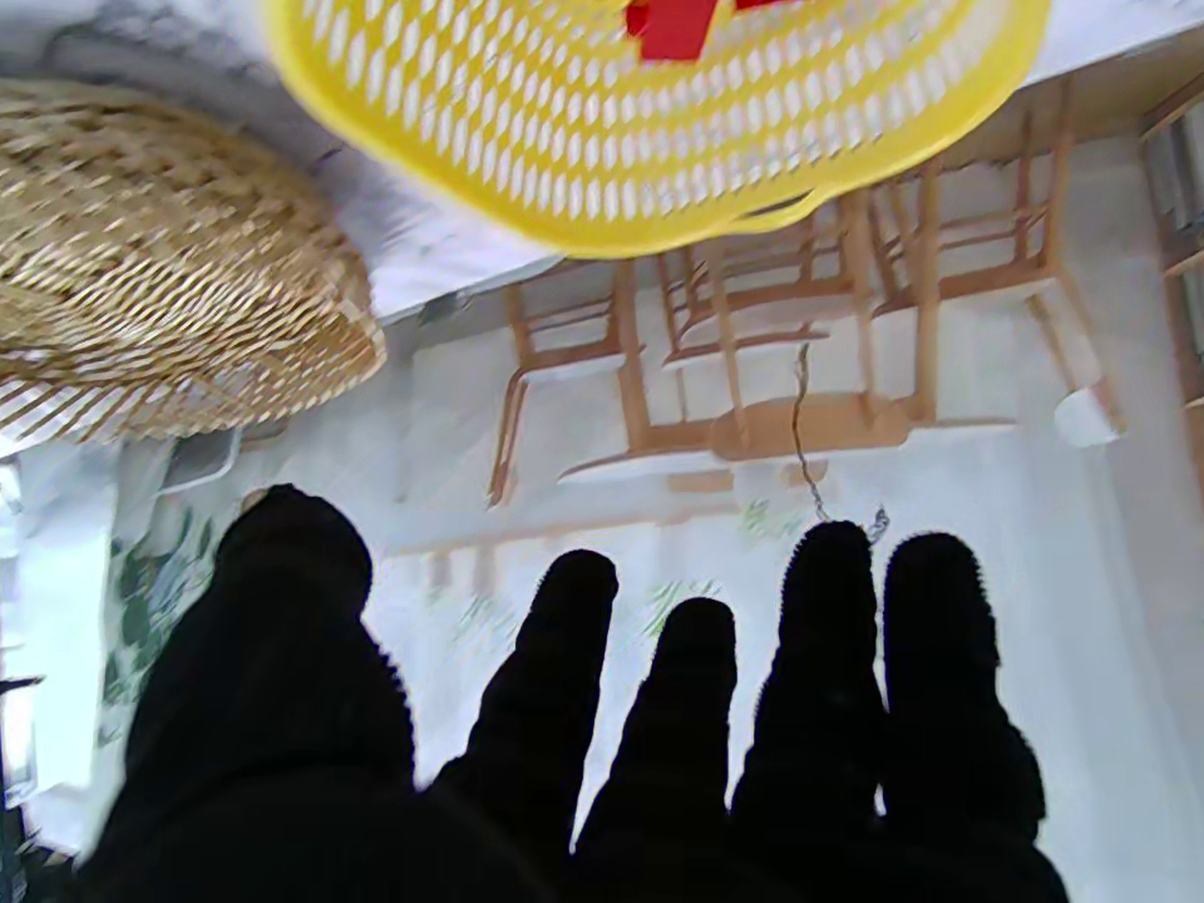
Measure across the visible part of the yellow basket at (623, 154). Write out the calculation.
True span ~ 18.0 cm
Edges: (331, 128), (971, 128)
Apparent span = 971 - 331 = 640 px
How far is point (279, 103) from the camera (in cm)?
26.1
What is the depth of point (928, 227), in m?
0.62
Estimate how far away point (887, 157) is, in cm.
21.9
